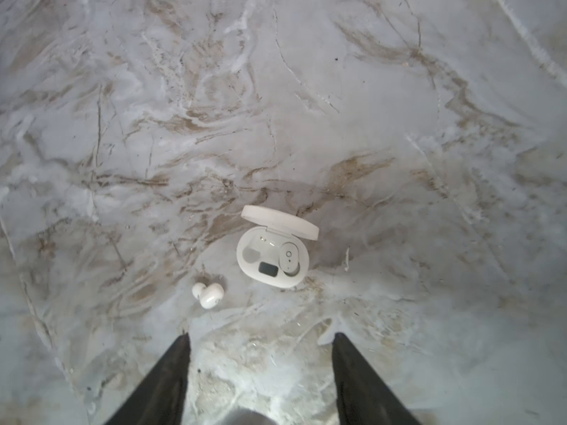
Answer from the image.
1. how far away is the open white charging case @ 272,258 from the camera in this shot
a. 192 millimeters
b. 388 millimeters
a
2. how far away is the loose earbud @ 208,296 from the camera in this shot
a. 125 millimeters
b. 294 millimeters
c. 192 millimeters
c
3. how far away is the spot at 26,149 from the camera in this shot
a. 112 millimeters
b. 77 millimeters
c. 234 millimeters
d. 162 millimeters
c
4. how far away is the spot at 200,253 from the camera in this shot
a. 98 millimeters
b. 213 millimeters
b
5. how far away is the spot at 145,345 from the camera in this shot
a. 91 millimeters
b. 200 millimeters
b
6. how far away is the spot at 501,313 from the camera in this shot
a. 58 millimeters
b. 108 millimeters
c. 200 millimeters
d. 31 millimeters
c
